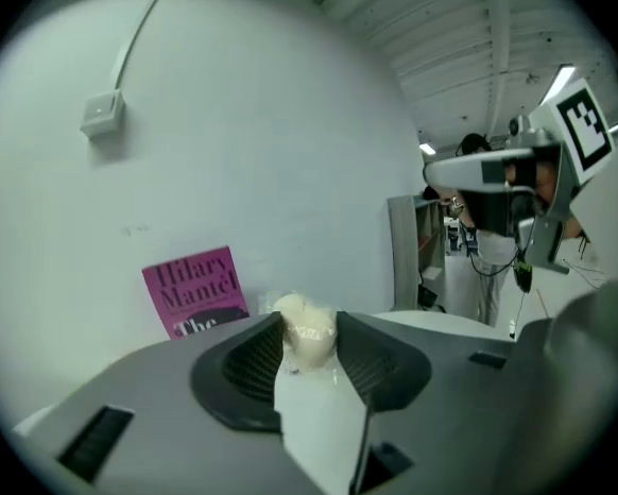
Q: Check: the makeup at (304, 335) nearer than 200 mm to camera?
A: yes
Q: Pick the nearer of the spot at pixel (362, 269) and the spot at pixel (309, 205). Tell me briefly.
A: That would be the spot at pixel (309, 205).
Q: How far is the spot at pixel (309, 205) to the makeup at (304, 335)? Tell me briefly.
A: My estimate is 403 mm.
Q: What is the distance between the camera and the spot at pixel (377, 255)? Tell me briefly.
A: It's roughly 688 mm from the lens.
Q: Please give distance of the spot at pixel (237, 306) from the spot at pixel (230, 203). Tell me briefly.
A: Close to 221 mm.
